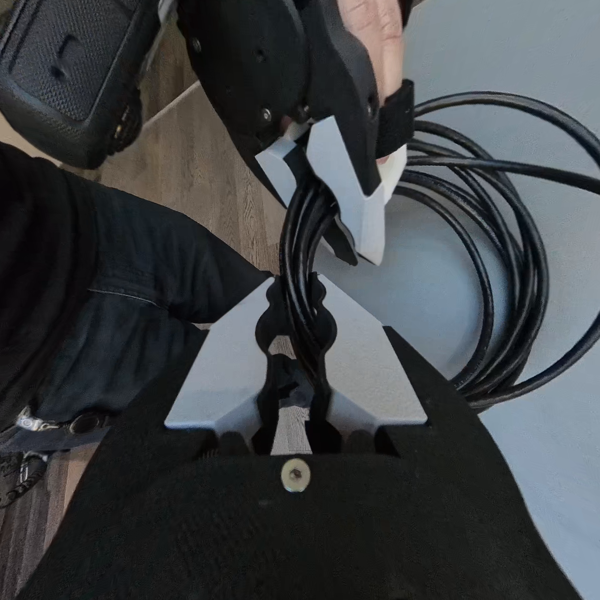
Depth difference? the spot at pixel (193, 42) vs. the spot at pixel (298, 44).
2.5cm
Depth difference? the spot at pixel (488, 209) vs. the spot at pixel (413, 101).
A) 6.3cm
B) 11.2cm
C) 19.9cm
A) 6.3cm
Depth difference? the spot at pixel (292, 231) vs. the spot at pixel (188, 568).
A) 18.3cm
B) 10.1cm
B) 10.1cm
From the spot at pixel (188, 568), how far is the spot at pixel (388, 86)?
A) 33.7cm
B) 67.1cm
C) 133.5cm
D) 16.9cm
D) 16.9cm
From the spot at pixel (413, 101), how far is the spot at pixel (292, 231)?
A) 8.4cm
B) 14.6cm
A) 8.4cm
